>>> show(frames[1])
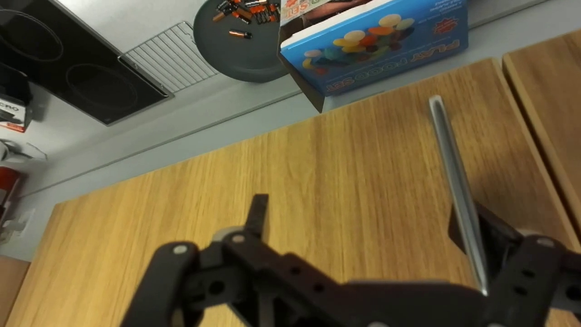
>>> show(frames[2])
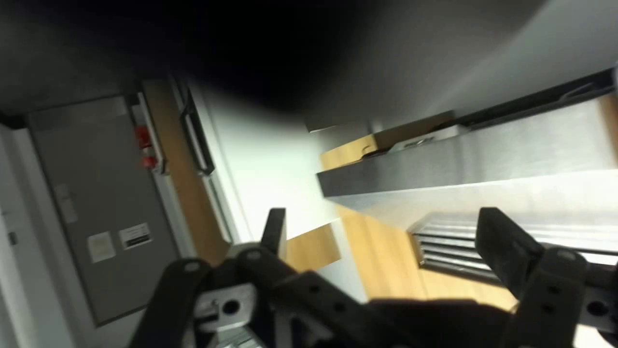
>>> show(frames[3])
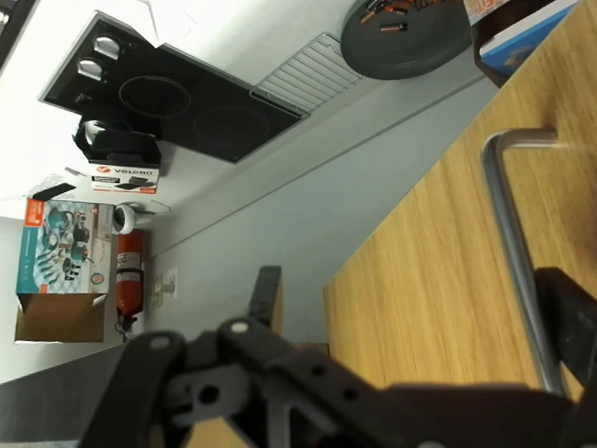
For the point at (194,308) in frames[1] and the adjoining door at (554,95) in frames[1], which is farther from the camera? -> The adjoining door at (554,95) in frames[1], it's more distant.
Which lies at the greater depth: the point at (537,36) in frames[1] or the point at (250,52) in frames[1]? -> The farther one is the point at (250,52) in frames[1].
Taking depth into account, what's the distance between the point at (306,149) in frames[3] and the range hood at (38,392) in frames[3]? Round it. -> Roughly 79 centimetres in a straight line.
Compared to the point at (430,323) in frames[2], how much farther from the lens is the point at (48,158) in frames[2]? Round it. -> Something like 335 centimetres.
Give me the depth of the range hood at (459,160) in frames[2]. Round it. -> I'd estimate 52 centimetres.
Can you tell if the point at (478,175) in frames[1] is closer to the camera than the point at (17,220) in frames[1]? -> Yep
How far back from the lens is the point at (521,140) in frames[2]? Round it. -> I'd say 43 centimetres.
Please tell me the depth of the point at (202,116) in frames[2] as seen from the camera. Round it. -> 140 centimetres, roughly.
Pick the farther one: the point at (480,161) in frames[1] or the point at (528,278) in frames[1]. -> Farther: the point at (480,161) in frames[1]
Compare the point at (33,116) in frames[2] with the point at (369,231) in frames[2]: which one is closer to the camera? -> Going with the point at (369,231) in frames[2].
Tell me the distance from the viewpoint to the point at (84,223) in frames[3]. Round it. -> 138 centimetres from the camera.
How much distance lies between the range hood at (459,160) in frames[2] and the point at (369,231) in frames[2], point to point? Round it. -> I get 71 centimetres.
